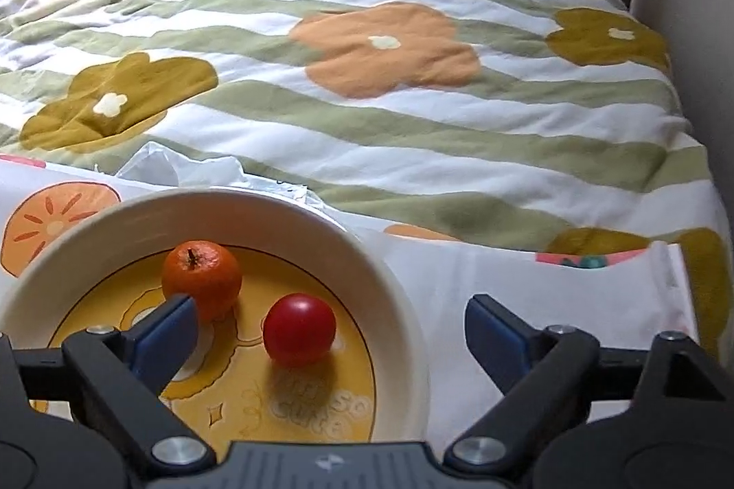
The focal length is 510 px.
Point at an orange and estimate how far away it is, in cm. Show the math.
Position in the image: (200, 268)
Opposite edges: (167, 255), (236, 298)
Span in pixels = sqrt((236 - 167)**2 + (298 - 255)**2) = 81 px
Physical span ~ 3.8 cm
Depth = focal length * physical span / span in pixels = 510 * 3.8 / 81 = 23.9 cm
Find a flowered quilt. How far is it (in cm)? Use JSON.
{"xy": [444, 86], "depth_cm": 69.0}
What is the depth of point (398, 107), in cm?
65.6
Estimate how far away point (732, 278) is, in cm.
43.6
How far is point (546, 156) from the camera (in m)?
0.574
